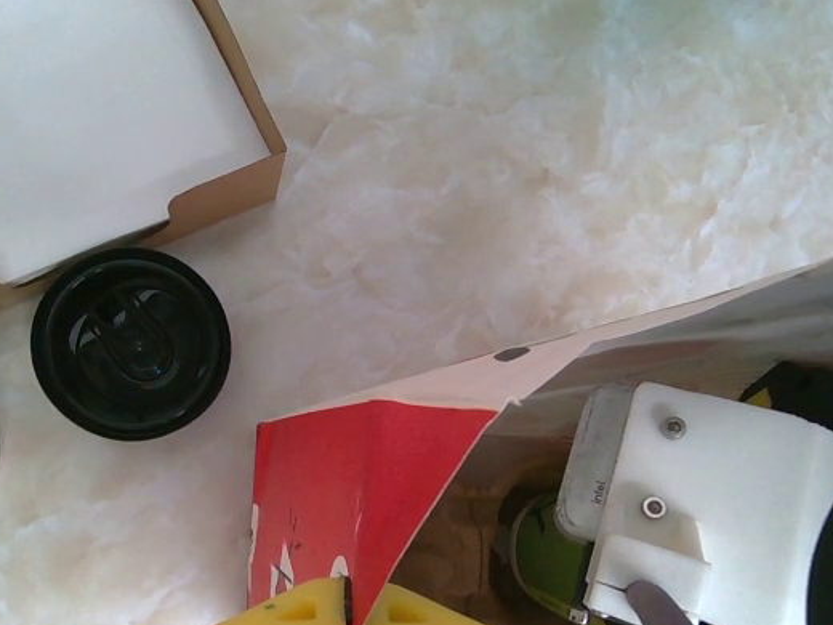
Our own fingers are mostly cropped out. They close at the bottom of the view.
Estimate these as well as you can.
Is the separation between the black lid at (128, 330) and the tool tip below 20 centimetres? (Y/N) N
Is the separation between the cardboard box at (225, 196) and the tool tip below 60 centimetres? (Y/N) Y
